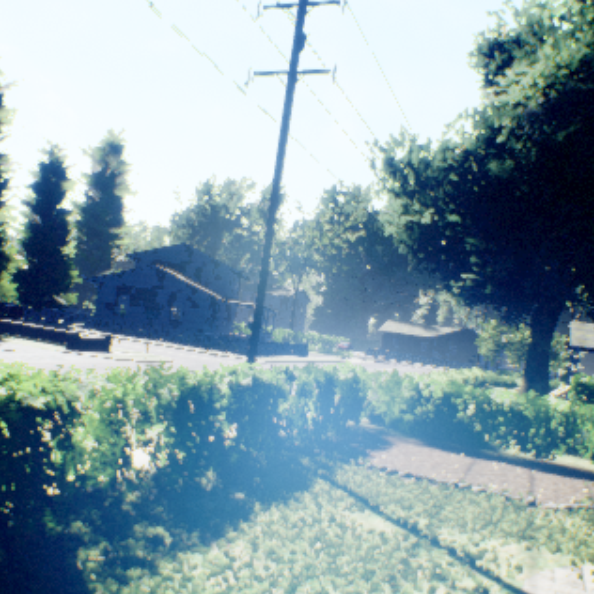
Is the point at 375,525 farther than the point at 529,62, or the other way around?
the point at 529,62

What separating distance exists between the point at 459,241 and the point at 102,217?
188 ft

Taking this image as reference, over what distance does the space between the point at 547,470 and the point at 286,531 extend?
10306 millimetres

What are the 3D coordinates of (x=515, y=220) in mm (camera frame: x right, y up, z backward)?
(10136, 3443, -27982)

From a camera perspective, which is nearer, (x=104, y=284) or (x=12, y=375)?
(x=12, y=375)

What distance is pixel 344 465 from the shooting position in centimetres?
1254

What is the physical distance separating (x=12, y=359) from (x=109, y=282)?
34104 mm

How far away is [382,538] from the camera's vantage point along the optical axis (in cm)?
827

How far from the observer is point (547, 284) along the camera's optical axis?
97.6 feet

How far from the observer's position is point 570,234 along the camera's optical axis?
29230mm

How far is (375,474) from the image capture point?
11.9 meters

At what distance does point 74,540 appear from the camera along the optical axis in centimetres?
679

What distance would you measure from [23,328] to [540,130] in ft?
93.9

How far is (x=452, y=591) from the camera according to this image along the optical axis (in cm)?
686

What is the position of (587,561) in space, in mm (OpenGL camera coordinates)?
(4261, -3891, -8624)

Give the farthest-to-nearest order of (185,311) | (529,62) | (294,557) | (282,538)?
(185,311) → (529,62) → (282,538) → (294,557)

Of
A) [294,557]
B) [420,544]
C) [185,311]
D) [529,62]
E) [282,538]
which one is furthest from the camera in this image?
[185,311]

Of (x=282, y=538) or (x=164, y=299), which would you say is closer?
(x=282, y=538)

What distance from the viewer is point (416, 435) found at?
18.0 metres

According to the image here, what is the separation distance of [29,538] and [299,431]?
7.74 metres

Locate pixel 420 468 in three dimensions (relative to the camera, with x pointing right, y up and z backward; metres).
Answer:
(2.81, -3.96, -13.54)

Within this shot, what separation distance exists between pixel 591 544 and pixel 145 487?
7037mm

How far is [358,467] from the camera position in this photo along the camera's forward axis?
1248 centimetres
